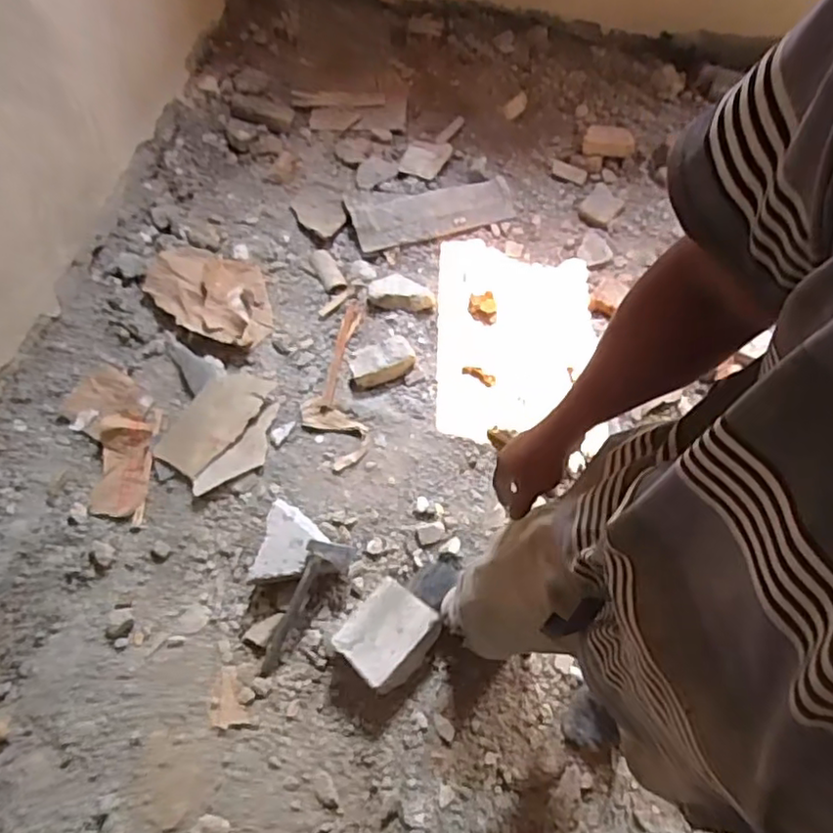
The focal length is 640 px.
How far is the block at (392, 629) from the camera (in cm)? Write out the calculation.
Edge pixels: (426, 602), (357, 675)
Actual size across the line of sight ≈ 18.5 cm
Size in pixels = √((426 - 357)² + (675 - 602)²) = 100 px
Distance from the camera = focal length × actual size / size in pixels = 640 × 18.5 / 100 = 118.4 cm
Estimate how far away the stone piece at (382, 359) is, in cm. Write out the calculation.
Edge pixels: (350, 379), (415, 352)
Actual size across the line of sight ≈ 15.3 cm
Size in pixels = √((415 - 350)² + (379 - 352)²) = 70 px
Distance from the camera = focal length × actual size / size in pixels = 640 × 15.3 / 70 = 139.9 cm
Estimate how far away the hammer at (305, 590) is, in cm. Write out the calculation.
Edge pixels: (323, 542), (265, 677)
Actual size across the line of sight ≈ 28.2 cm
Size in pixels = √((323 - 265)² + (677 - 542)²) = 147 px
Distance from the camera = focal length × actual size / size in pixels = 640 × 28.2 / 147 = 122.8 cm
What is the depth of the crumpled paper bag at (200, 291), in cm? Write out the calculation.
Edge pixels: (143, 280), (273, 316)
Actual size across the line of sight ≈ 31.5 cm
Size in pixels = √((273 - 143)² + (316 - 280)²) = 135 px
Distance from the camera = focal length × actual size / size in pixels = 640 × 31.5 / 135 = 149.3 cm
